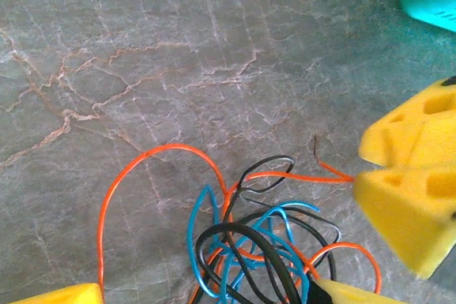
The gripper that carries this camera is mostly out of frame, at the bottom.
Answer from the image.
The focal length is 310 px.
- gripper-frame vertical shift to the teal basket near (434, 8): Up by 9 cm.
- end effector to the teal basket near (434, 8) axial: 19 cm.
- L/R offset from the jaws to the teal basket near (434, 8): Right by 16 cm.
